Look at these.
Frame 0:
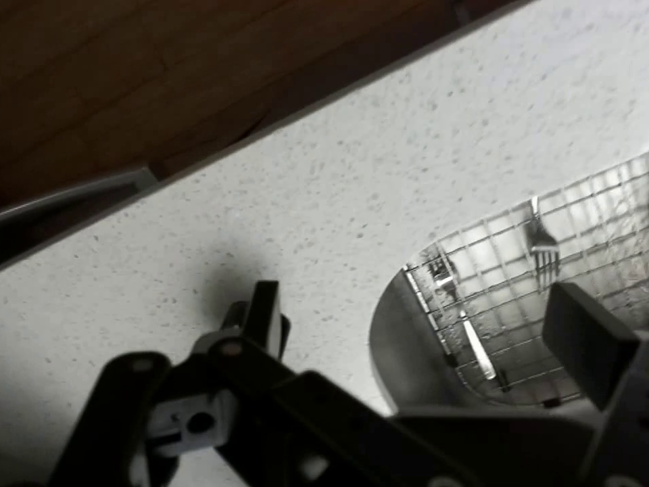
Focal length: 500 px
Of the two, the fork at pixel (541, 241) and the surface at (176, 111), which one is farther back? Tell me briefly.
The more distant is the surface at (176, 111).
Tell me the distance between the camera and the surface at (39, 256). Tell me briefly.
Approximately 32.5 cm.
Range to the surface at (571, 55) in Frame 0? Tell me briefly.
Looks like 25.2 cm.
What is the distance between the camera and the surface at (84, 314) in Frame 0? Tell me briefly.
About 34.2 cm from the camera.
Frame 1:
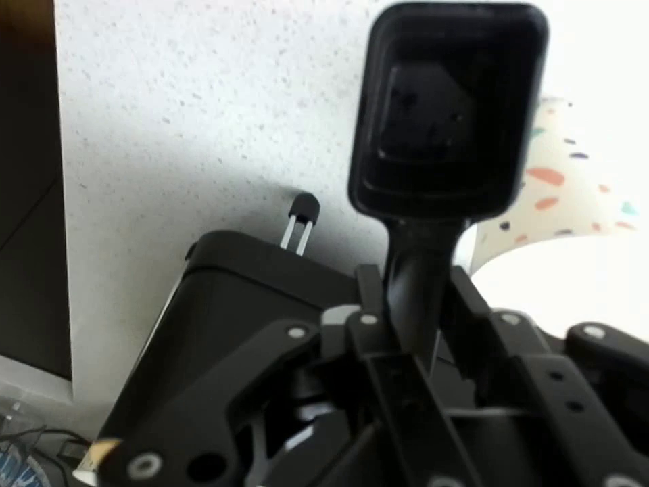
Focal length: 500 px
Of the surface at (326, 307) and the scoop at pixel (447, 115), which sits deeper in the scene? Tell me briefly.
I'd go with the surface at (326, 307).
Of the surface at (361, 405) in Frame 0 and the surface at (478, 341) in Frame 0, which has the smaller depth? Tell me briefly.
I'd say the surface at (361, 405) in Frame 0.
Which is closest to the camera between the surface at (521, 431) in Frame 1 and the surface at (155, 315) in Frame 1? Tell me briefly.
the surface at (521, 431) in Frame 1
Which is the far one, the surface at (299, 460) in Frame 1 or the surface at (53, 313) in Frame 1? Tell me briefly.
Farther: the surface at (53, 313) in Frame 1
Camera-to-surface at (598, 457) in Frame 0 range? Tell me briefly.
About 7.5 cm.
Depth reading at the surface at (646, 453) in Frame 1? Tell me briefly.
11.2 cm or so.
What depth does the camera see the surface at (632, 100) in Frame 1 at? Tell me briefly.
The surface at (632, 100) in Frame 1 sits about 25.2 cm away.
